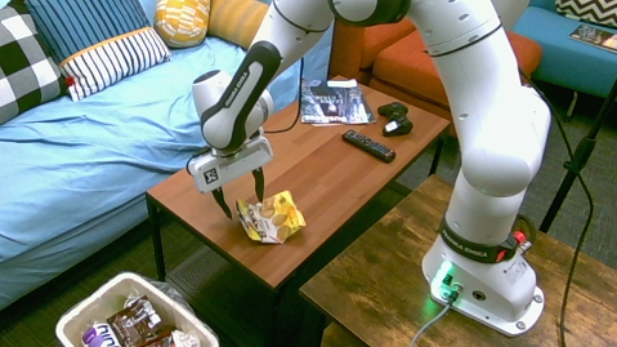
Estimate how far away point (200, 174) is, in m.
1.14
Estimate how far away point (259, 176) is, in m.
1.23
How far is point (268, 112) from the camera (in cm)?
107.0
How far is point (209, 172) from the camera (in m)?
1.15
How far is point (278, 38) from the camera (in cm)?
89.5
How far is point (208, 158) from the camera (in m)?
1.15
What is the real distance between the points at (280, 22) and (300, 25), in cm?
3.9
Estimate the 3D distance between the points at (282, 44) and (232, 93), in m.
0.13
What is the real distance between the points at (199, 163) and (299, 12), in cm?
43.6
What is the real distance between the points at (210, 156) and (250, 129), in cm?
17.7
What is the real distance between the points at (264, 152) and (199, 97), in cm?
22.3
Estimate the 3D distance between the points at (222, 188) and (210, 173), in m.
0.05
